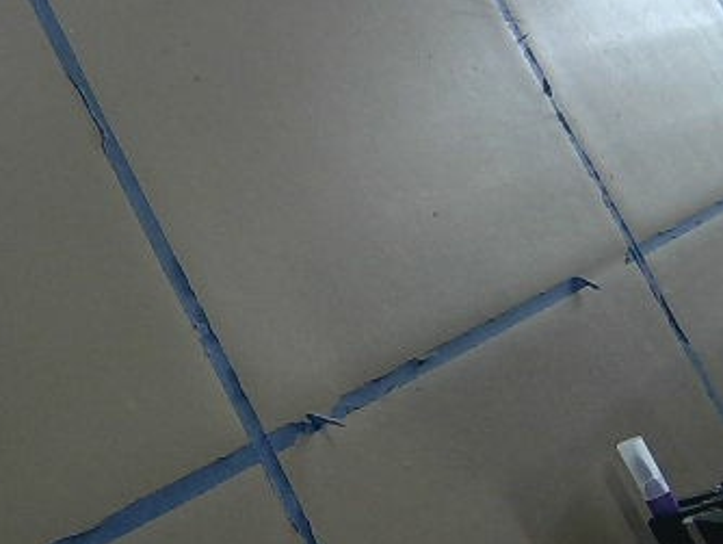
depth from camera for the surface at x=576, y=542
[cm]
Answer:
Approximately 57.7 centimeters
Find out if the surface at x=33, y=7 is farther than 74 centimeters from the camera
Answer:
No
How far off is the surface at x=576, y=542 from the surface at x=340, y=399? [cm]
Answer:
Approximately 17.6 centimeters
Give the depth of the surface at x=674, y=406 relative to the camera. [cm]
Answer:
Approximately 70.4 centimeters
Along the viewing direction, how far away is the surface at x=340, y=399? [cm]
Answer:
Approximately 50.0 centimeters
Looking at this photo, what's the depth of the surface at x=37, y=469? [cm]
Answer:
Approximately 37.6 centimeters
